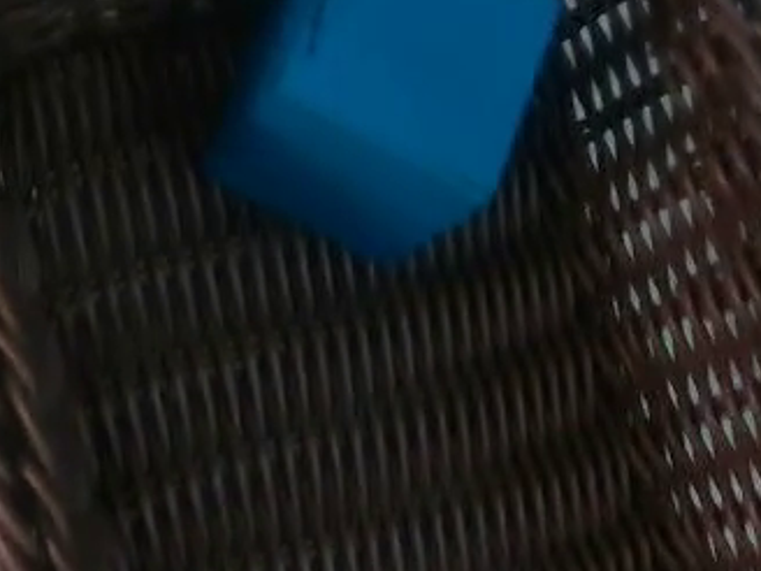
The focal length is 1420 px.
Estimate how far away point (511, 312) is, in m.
0.34
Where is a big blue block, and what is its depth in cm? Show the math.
Position in the image: (383, 96)
Edge pixels: (270, 21), (511, 142)
Apparent size = √((511 - 270)² + (142 - 21)²) = 270 px
Actual size ≈ 5.3 cm
Distance = focal length × actual size / apparent size = 1420 × 5.3 / 270 = 27.9 cm
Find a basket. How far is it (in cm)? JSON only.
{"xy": [527, 535], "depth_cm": 33.4}
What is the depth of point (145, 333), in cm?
31.3
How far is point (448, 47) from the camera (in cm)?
28.1
